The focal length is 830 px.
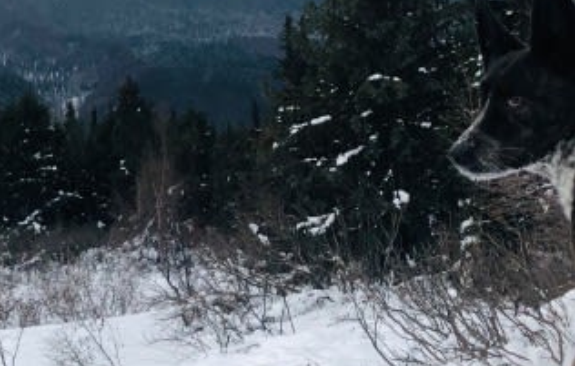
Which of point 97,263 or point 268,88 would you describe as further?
point 97,263

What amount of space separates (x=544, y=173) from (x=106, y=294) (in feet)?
76.0

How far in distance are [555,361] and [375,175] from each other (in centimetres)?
1492

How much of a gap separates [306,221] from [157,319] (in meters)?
6.49

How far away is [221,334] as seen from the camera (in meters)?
11.6

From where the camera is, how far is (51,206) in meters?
55.9

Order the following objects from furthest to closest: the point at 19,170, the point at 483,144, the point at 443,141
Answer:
the point at 19,170 → the point at 443,141 → the point at 483,144

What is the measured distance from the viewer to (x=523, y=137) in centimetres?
356

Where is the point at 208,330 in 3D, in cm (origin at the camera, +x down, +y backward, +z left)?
(220, -1256, 117)

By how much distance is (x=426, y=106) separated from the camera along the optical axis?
2095 centimetres

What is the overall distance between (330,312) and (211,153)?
47.0 metres

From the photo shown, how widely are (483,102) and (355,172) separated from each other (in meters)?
16.7

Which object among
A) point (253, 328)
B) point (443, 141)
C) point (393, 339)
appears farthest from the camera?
point (443, 141)

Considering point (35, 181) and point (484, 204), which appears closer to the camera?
point (484, 204)

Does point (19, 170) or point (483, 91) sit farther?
point (19, 170)

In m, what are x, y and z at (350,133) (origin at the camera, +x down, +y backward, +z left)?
(-1.24, -20.90, -1.59)

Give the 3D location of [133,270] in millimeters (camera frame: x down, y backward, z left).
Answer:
(3457, -33460, 6092)

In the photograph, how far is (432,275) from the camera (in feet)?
26.5

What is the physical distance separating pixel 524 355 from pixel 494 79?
9.70 ft

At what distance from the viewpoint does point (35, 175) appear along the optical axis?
55.5 meters

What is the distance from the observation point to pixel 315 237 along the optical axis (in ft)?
65.7

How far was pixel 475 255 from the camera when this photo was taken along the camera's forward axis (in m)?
9.50

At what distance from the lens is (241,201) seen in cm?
3577
